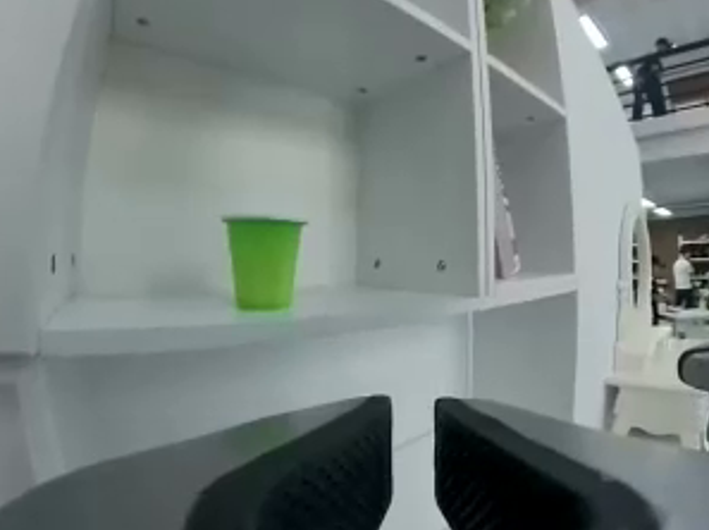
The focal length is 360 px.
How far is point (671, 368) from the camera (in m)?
1.369
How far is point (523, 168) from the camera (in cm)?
68.3
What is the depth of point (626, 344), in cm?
150.0
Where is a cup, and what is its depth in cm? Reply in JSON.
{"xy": [266, 261], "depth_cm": 27.8}
